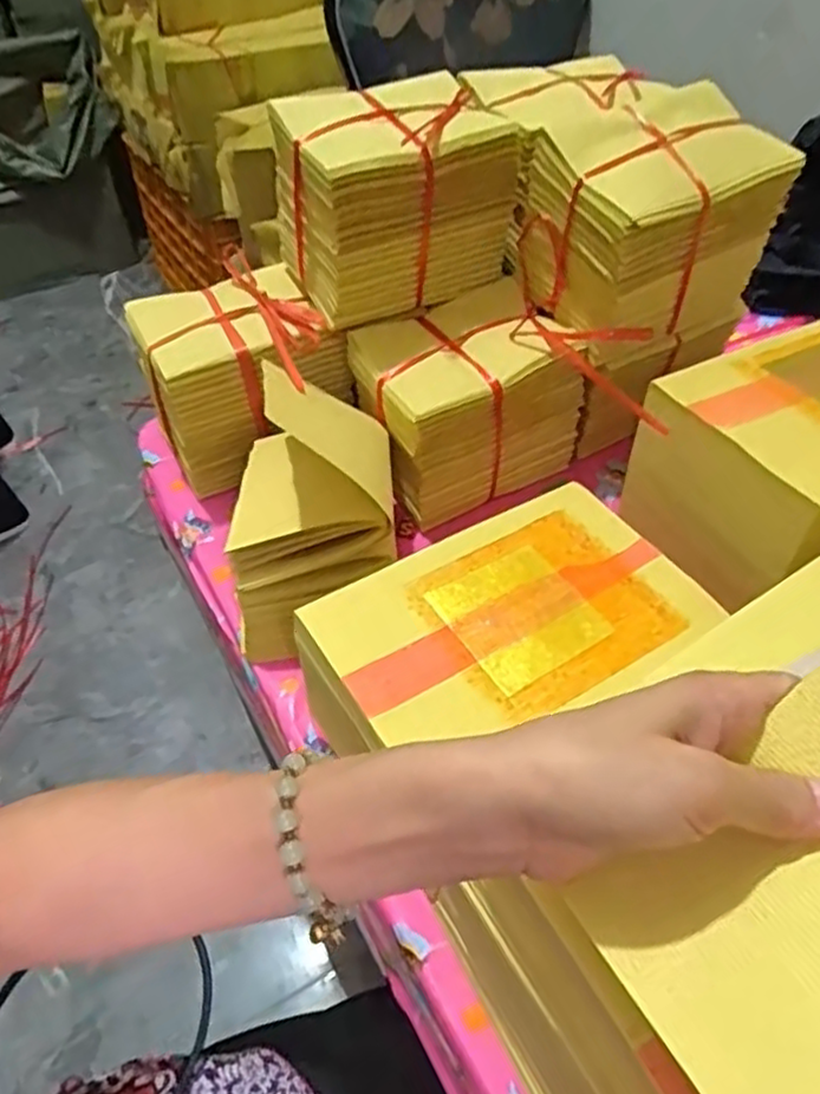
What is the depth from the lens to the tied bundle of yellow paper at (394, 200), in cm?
63.3
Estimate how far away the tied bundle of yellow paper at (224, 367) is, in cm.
69.2
